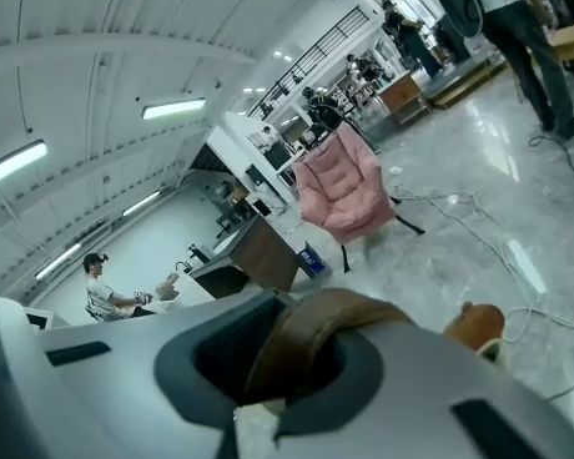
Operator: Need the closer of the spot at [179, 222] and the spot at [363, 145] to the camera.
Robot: spot at [363, 145]
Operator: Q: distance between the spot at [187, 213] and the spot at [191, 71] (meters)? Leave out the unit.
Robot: 3.82
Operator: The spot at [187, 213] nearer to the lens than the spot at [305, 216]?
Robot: No.
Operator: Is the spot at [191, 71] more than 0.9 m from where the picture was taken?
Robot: Yes.
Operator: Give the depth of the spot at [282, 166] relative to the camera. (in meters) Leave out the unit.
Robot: 3.91
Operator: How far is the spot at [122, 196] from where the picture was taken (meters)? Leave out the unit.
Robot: 3.47
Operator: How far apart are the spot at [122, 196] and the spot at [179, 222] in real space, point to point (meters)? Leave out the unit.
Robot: 1.66
